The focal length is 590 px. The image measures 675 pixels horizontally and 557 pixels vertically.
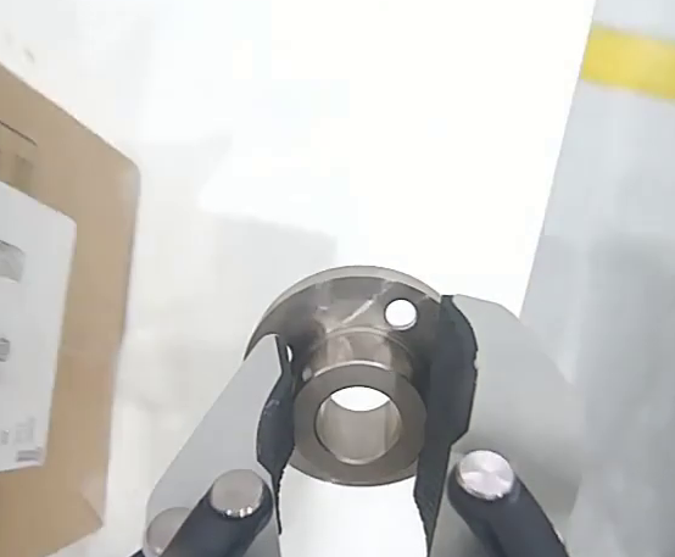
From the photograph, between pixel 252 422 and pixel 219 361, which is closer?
pixel 252 422

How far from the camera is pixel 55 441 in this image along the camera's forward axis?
306 millimetres

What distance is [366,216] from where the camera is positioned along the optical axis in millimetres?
362

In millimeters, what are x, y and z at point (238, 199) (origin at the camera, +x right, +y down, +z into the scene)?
(-64, -50, 376)

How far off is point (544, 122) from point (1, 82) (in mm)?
280

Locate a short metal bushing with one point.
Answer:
(340,329)

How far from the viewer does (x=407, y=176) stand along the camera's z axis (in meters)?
0.361

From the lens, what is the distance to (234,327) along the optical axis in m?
0.365

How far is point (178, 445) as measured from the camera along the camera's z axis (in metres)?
0.360

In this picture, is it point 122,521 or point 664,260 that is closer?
point 122,521

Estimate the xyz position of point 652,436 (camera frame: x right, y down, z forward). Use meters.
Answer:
(0.501, 0.249, 0.877)

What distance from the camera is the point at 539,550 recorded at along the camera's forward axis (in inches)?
2.88

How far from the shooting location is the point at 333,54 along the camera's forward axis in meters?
0.379

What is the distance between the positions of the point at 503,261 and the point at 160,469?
247mm

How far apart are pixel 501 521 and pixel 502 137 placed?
31.2 centimetres

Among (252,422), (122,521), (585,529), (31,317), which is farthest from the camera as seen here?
(585,529)

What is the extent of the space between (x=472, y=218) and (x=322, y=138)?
0.345 feet

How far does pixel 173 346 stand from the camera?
370 mm
